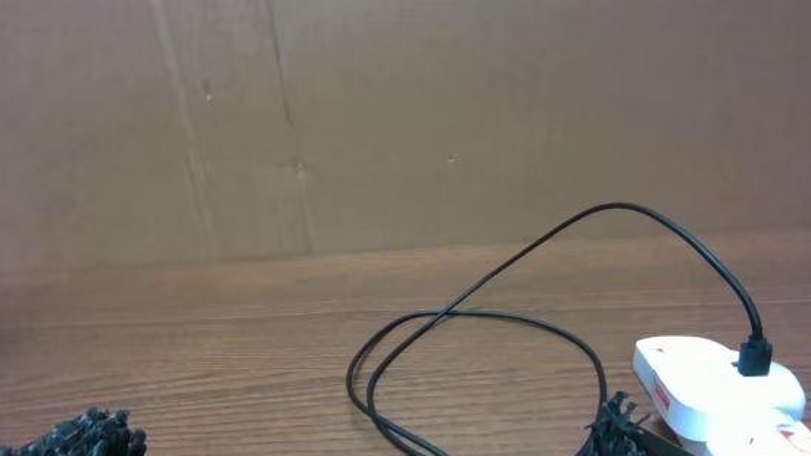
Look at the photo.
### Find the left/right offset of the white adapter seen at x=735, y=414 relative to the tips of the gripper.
right by 8.1 inches

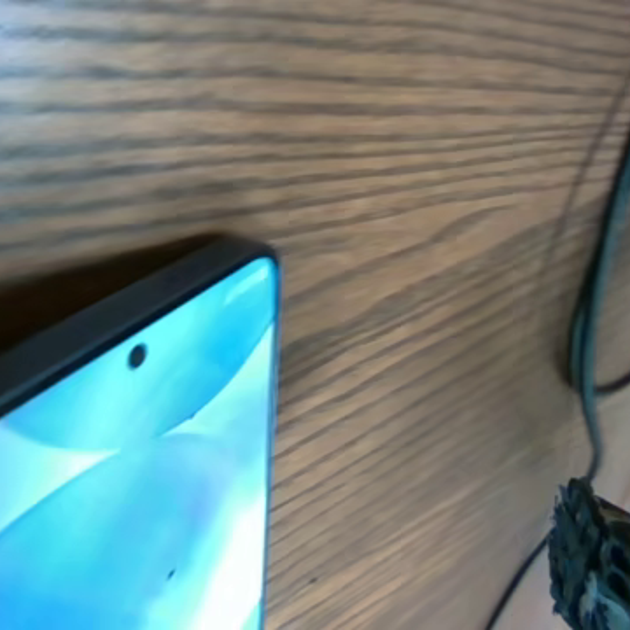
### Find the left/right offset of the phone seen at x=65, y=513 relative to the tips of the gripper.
left by 1.2 inches

